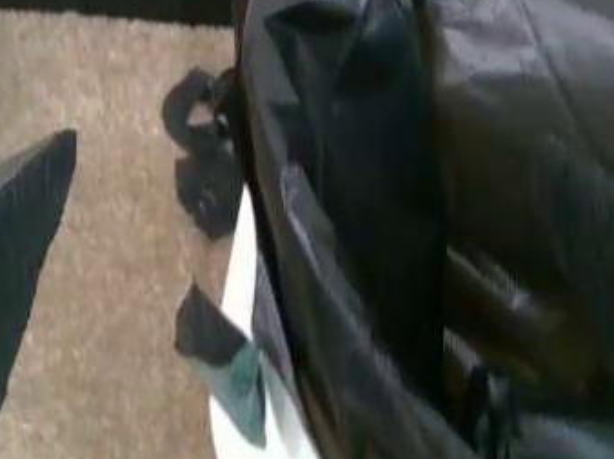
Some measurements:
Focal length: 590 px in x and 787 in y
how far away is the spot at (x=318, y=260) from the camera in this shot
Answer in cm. 15.7 centimeters
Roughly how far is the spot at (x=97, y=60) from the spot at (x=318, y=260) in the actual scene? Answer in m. 0.393 meters
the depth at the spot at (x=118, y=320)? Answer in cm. 41.8 centimeters
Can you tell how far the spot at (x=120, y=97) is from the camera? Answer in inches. 19.0 inches
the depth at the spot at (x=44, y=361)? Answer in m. 0.392 meters
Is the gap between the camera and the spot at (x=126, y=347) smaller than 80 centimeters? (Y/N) Y
